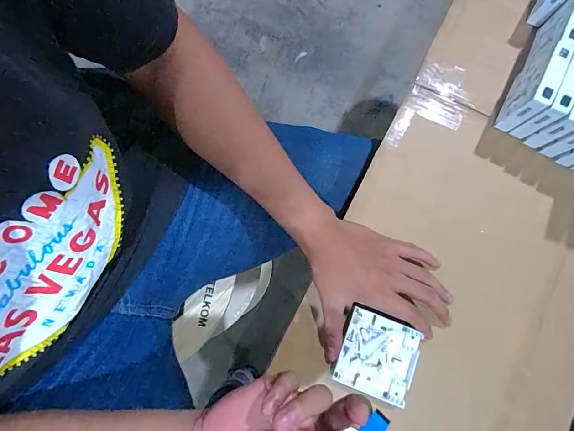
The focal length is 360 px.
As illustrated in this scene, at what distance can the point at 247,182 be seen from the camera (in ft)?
1.295

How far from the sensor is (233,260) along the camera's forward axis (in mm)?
456

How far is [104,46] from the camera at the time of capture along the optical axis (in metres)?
0.303

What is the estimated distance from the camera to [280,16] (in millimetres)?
1340

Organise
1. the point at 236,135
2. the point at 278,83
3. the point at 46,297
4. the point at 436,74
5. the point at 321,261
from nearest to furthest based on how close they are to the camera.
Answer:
the point at 46,297, the point at 236,135, the point at 321,261, the point at 436,74, the point at 278,83

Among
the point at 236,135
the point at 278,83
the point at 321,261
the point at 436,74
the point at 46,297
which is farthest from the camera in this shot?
the point at 278,83

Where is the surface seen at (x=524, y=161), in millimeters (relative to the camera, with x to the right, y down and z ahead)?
(318, -73, 471)

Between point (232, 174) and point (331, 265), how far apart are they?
153 mm

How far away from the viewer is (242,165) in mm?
386

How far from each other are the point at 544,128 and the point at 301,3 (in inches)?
46.28

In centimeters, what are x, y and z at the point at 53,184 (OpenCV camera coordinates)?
(-16.2, -2.2, 24.7)

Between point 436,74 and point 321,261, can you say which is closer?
point 321,261

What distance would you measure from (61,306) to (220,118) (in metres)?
0.221

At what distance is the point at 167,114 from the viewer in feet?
1.198

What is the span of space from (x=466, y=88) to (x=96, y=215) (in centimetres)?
49.2

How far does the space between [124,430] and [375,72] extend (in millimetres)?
1314

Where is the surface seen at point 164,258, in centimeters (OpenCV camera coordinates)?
(-14.0, 4.7, 41.1)

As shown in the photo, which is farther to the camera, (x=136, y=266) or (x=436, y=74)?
(x=436, y=74)

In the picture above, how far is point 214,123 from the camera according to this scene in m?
0.364

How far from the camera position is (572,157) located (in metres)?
0.447

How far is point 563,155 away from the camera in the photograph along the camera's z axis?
45.5cm

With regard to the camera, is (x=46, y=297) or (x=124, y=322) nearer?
(x=46, y=297)

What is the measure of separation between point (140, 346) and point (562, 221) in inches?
21.21
